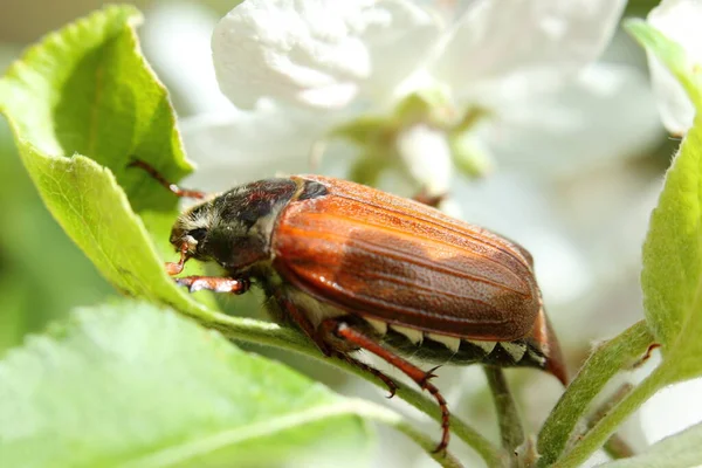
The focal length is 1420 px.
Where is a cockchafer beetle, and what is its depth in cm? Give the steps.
Pixel: (371, 274)
Edges: (136, 165), (553, 337)
Size in the image = √((553 − 136)² + (337 − 165)²) = 451 px
Actual size ≈ 2.8 cm
Distance = focal length × actual size / size in the image = 1420 × 2.8 / 451 = 8.8 cm
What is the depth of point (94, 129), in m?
0.089
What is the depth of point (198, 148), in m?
0.110
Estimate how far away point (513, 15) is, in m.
0.107
